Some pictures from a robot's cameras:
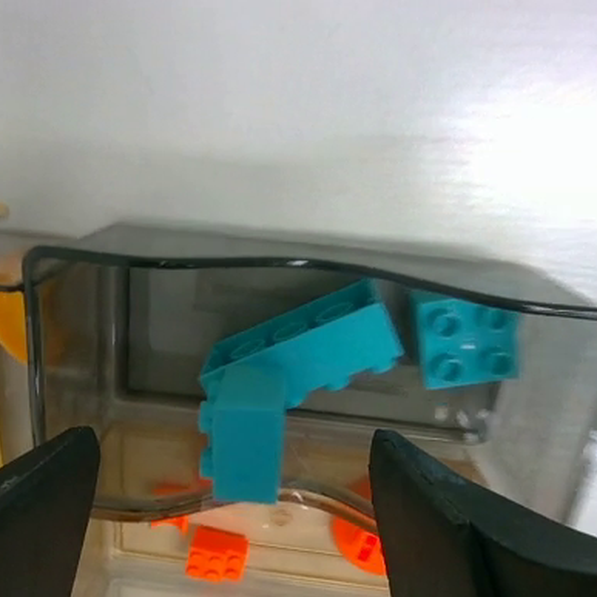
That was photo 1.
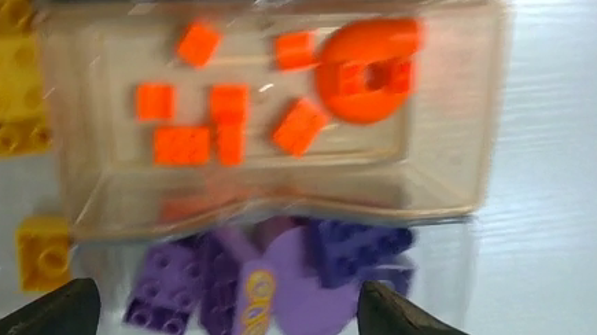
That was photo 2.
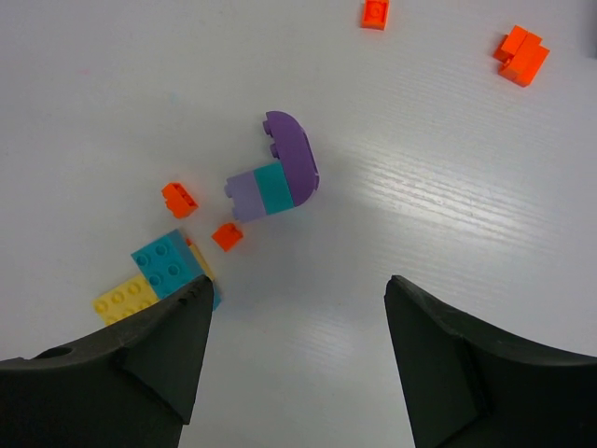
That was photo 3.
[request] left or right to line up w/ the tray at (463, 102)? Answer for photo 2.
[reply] Right
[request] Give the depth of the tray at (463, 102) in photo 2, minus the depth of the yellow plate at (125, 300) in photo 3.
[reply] -0.066 meters
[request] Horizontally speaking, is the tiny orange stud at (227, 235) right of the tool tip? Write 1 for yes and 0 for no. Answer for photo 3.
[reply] 0
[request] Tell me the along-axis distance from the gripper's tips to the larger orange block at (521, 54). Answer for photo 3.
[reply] 0.148 meters
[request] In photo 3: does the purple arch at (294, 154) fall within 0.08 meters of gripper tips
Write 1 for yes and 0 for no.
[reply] 0
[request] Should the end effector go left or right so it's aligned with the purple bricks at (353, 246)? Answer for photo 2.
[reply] Right
